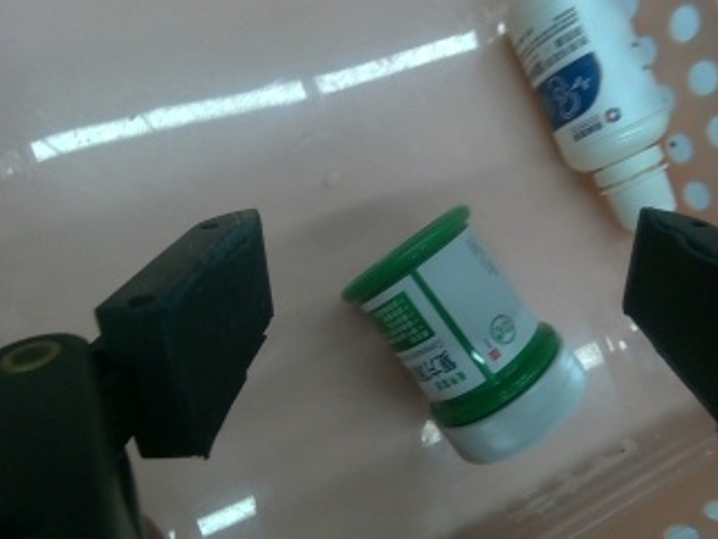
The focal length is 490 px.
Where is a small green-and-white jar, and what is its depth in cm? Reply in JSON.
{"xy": [465, 337], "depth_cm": 11.0}
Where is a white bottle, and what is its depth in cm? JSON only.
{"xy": [577, 93], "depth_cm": 13.2}
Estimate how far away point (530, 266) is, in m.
0.155
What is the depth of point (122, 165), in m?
0.130
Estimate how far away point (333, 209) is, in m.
0.142
